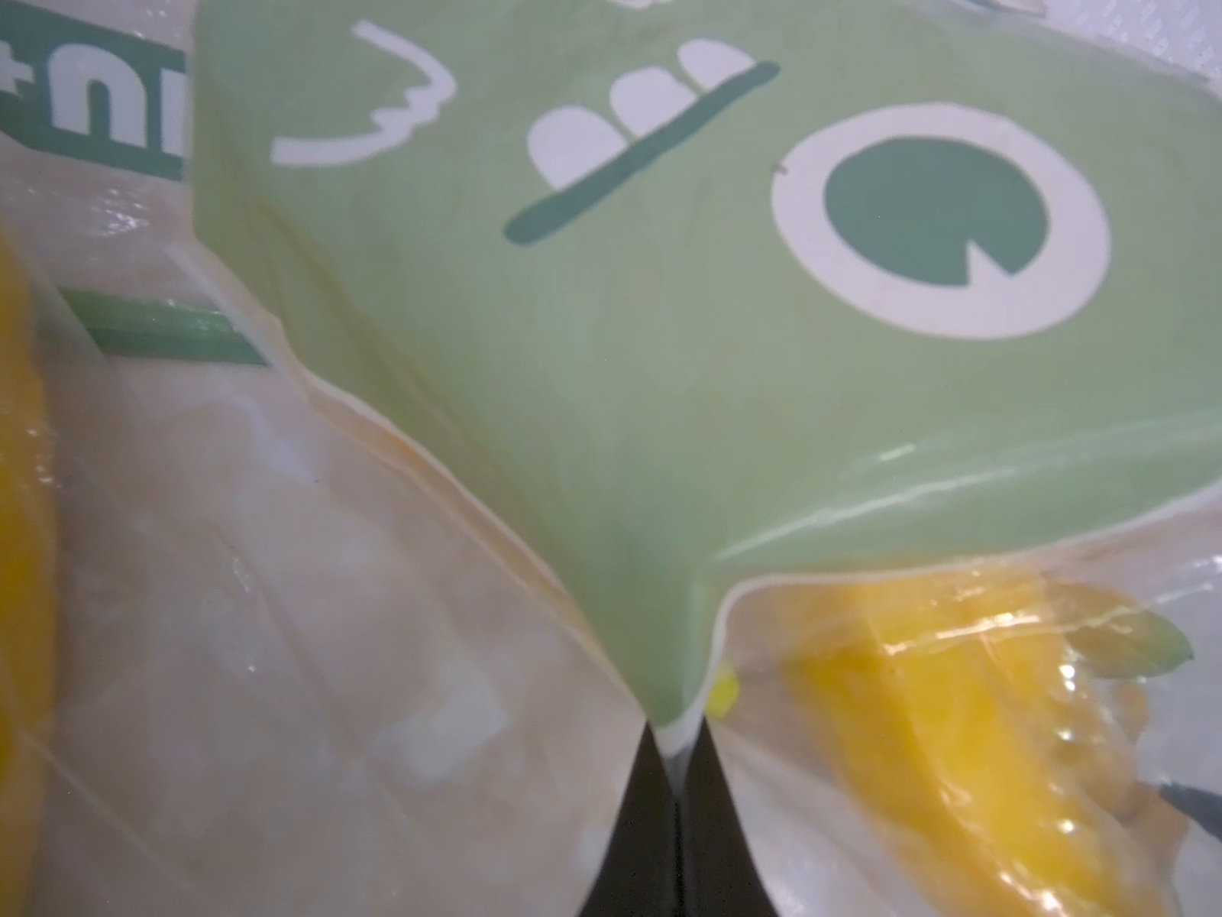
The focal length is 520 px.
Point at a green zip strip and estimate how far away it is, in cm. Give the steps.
Position in the image: (131, 326)
Opposite edges: (159, 357), (166, 302)
Size in pixels = √((166 - 159)² + (357 - 302)²) = 55 px
Real size ≈ 1.3 cm
Distance from the camera = focal length · real size / size in pixels = 520 · 1.3 / 55 = 12.3 cm
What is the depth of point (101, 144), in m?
0.11
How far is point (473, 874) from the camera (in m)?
0.12
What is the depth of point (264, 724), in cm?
11.6
